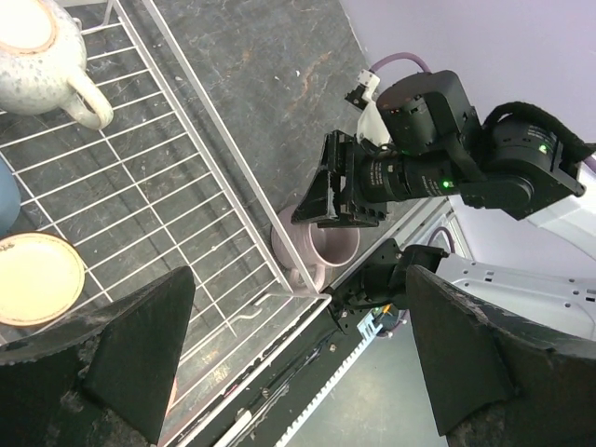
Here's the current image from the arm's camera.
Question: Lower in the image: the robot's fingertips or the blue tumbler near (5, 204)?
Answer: the robot's fingertips

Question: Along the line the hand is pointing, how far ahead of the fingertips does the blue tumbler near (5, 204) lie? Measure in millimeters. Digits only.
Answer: 98

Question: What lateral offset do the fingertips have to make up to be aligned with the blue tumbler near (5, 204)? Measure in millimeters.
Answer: 214 to the left

